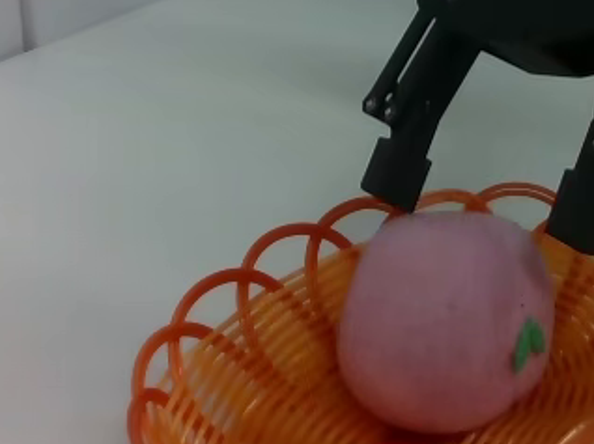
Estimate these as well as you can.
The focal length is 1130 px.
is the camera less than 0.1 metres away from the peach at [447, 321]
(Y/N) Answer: N
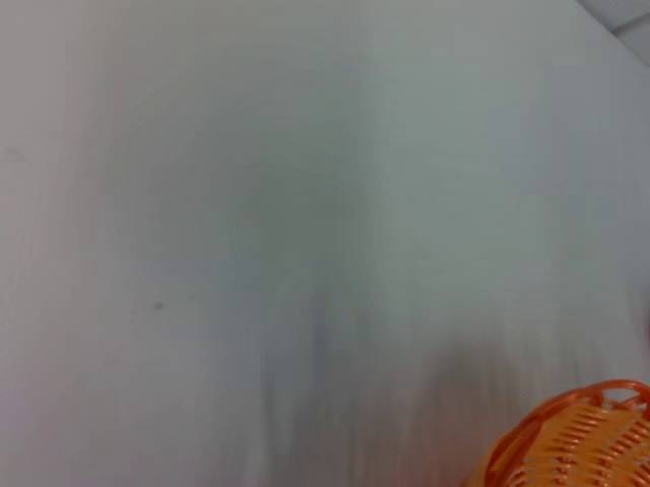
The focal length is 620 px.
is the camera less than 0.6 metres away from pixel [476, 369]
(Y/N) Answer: Y
